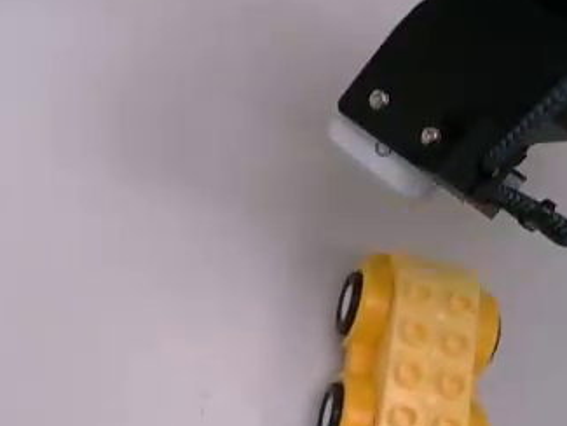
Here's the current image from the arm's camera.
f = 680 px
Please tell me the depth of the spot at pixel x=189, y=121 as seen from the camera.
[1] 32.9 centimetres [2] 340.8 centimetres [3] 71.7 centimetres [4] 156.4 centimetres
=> [1] 32.9 centimetres
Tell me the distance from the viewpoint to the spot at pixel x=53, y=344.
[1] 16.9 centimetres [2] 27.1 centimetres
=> [2] 27.1 centimetres
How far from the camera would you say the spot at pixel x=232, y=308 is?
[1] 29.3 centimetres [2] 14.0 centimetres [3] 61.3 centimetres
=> [1] 29.3 centimetres
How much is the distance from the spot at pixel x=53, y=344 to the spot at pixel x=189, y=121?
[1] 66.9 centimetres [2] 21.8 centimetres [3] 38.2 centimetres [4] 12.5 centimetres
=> [4] 12.5 centimetres
